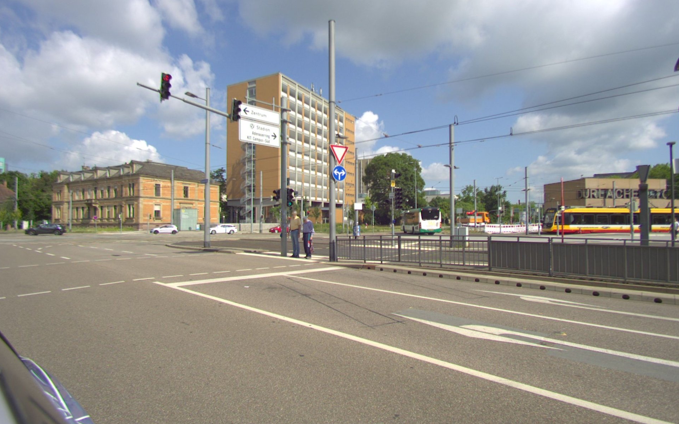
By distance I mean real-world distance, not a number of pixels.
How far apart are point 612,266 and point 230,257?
1335 cm

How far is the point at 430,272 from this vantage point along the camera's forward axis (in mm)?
10102

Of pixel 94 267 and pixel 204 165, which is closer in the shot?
pixel 94 267

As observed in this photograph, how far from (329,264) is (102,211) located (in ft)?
271

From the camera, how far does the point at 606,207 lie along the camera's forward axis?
150 ft

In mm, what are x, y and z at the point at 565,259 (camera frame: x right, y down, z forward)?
(5383, 1107, 8551)

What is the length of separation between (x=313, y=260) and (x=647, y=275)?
34.1 feet

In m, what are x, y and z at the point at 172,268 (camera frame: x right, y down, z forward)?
(-5.14, 1.69, 10.82)

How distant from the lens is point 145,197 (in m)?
69.6

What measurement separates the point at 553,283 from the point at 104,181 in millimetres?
87852

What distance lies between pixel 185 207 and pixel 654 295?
8020 cm

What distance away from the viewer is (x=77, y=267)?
11.0 meters

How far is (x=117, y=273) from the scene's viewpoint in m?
9.73

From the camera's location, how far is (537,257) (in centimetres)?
889

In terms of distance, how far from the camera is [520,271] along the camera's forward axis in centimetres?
953

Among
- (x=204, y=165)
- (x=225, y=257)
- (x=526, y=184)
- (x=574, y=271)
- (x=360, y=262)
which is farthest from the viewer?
(x=526, y=184)

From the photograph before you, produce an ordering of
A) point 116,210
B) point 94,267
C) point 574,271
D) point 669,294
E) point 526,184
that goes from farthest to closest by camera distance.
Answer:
point 116,210 → point 526,184 → point 94,267 → point 574,271 → point 669,294

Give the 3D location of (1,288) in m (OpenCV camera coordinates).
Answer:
(-7.49, 1.64, 7.75)

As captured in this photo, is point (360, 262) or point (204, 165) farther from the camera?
point (204, 165)

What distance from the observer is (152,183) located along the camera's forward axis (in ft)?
233

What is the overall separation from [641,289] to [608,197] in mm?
55389

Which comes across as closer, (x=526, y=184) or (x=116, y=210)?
(x=526, y=184)

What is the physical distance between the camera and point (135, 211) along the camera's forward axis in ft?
227
